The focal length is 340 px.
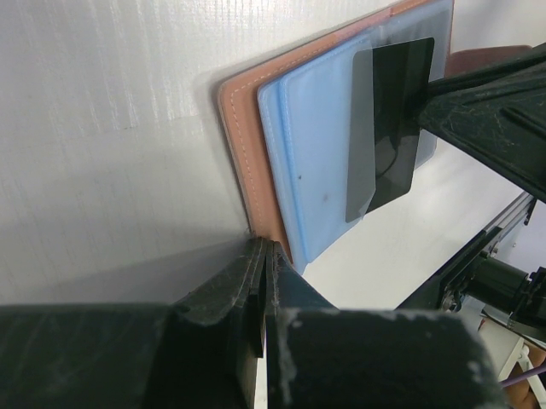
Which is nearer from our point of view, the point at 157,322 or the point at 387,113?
the point at 157,322

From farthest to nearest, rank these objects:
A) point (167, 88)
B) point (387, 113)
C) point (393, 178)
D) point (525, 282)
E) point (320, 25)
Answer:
point (525, 282) > point (393, 178) > point (387, 113) > point (320, 25) > point (167, 88)

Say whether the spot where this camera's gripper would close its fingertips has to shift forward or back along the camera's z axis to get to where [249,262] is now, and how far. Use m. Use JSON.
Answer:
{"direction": "back", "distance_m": 0.039}

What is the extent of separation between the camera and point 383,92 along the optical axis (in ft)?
0.511

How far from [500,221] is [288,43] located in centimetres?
53.4

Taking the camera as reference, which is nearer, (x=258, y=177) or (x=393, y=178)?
(x=258, y=177)

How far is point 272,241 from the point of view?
0.135m

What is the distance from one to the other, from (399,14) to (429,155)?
0.097m

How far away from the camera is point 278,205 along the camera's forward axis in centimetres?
14.1

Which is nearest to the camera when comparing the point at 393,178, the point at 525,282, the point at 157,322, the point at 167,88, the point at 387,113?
the point at 157,322

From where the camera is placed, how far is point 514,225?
60.1 cm

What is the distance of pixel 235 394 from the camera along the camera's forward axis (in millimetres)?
75

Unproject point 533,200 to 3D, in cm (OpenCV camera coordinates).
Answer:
(50.6, -1.4, 65.0)

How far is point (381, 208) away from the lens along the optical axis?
222 millimetres

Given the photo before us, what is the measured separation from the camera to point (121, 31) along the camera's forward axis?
0.277ft

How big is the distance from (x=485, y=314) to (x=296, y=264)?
0.767 metres

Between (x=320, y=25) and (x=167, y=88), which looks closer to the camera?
(x=167, y=88)

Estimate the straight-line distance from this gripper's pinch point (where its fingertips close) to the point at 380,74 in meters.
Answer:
0.092

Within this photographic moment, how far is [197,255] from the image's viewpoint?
0.129 metres

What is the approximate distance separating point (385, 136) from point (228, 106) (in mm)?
93

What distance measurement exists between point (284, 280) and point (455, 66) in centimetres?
18.4

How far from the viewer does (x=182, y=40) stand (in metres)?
0.095

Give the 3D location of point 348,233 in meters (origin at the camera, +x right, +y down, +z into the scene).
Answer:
(0.044, 0.015, 0.204)

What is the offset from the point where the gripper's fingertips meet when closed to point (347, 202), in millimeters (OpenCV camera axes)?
(40, -19, 19)

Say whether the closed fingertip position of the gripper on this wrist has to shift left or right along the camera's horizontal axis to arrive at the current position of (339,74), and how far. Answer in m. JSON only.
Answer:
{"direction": "right", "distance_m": 0.029}

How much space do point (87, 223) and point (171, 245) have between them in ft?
0.099

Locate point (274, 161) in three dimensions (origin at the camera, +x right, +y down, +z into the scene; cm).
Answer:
(-0.1, -1.8, 12.7)
